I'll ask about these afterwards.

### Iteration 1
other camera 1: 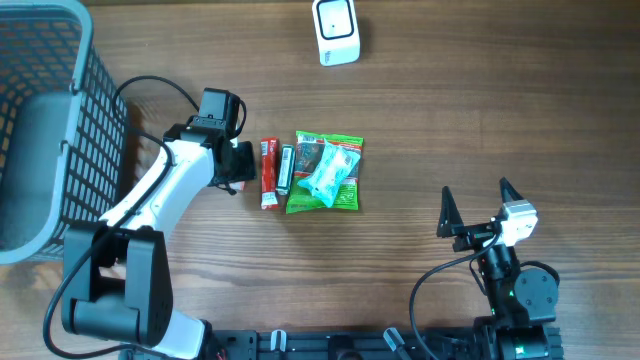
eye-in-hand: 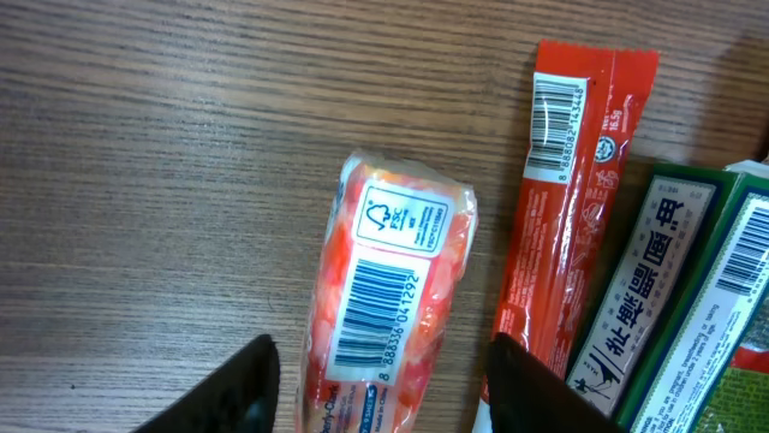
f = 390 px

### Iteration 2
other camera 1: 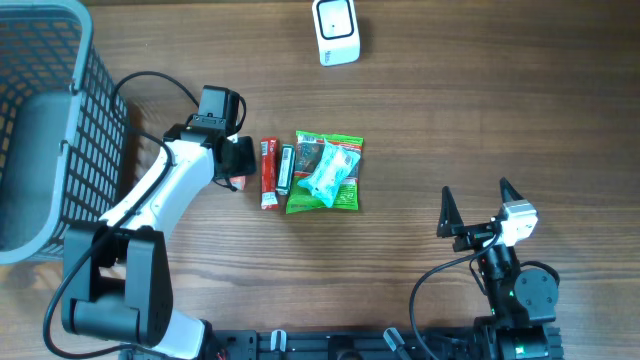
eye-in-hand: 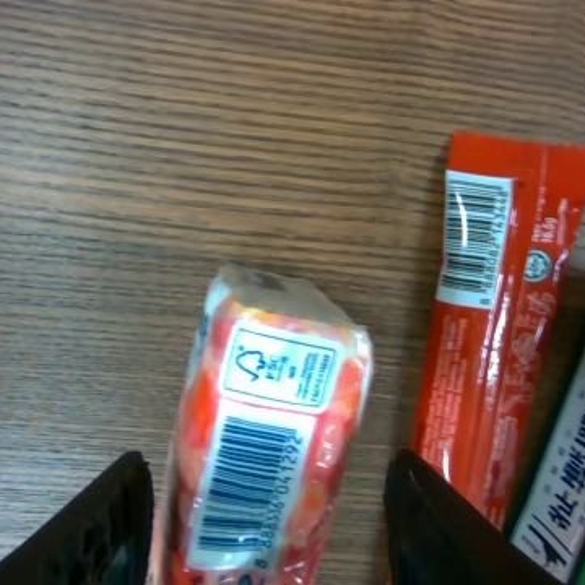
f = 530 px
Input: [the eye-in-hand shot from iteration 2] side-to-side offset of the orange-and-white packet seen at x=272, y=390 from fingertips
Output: The lateral move that lines the hand up with the orange-and-white packet seen at x=272, y=390 is 0.1 cm right.
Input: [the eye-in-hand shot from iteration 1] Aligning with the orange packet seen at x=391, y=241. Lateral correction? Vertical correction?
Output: The end effector points straight at the orange packet seen at x=391, y=241 after shifting 0.2 cm right and 3.4 cm up.
